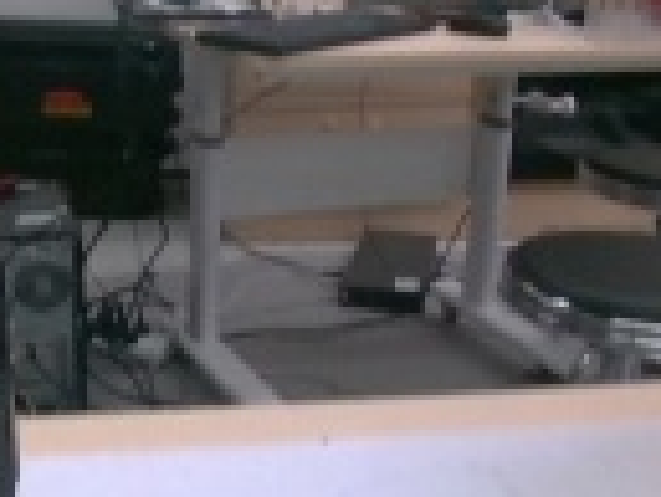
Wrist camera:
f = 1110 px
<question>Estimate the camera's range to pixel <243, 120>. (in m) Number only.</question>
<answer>2.683</answer>
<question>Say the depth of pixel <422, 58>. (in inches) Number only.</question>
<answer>58.8</answer>
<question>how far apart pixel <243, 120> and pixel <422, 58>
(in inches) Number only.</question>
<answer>48.7</answer>
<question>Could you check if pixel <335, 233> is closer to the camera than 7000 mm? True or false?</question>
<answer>True.</answer>
